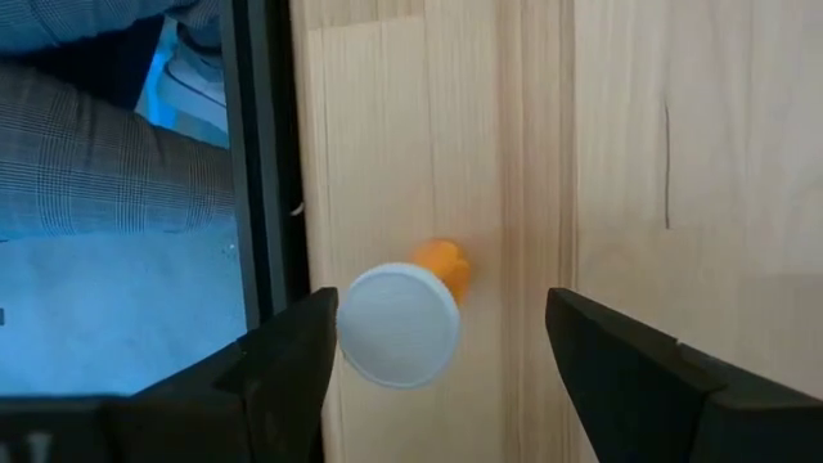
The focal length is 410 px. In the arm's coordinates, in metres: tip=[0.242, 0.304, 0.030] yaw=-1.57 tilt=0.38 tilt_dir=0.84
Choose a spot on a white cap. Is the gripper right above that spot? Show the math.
White cap: at (401, 323)
Going straight down, the gripper lands at: (448, 301)
Gap right in the image ≈ -0.006 m
Gap up in the image ≈ 0.000 m
Image right, in the arm's axes = (cos(yaw), sin(yaw)) = (cos(-1.57), sin(-1.57)) = (0.001, -1.000)
Image up, in the arm's axes = (-sin(yaw), cos(yaw)) = (1.000, 0.001)
Move = gap right × image right + gap up × image up = -0.006 × (0.001, -1.000) + 0.000 × (1.000, 0.001) = (0.000, 0.006) m
Goal = tip + move = (0.242, 0.304) + (0.000, 0.006) = (0.242, 0.310) m
Length of the move = √(0.000² + 0.006²) = 0.006 m
Lined up (within 0.02 m)? 0.006 < 0.02, so yes
